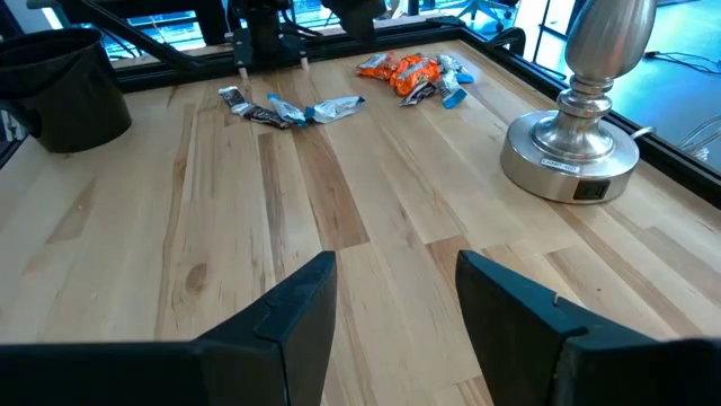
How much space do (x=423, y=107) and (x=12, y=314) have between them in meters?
0.484

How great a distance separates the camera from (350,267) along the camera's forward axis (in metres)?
0.312

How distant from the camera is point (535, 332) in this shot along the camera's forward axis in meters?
0.065

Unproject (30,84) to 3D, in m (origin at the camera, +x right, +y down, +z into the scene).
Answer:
(-0.381, -0.134, 0.409)

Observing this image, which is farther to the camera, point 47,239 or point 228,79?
point 228,79

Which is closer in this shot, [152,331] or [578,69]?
[152,331]

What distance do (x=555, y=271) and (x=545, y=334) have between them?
0.269 m

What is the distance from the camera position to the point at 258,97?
0.567 meters

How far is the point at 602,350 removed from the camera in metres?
0.050

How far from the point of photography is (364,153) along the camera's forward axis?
43.8 centimetres

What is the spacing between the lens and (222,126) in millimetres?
503

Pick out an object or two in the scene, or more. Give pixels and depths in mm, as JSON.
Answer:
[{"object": "bare table", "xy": [338, 191], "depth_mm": 389}]

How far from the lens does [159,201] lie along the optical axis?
1.282 ft

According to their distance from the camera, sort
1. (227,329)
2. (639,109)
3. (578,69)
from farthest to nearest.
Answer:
(639,109) > (578,69) > (227,329)

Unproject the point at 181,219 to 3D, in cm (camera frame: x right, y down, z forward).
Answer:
(-18.8, 1.7, 36.8)

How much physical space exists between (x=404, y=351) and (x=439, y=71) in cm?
44.4

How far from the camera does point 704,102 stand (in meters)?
2.110

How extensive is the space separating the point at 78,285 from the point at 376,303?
258mm
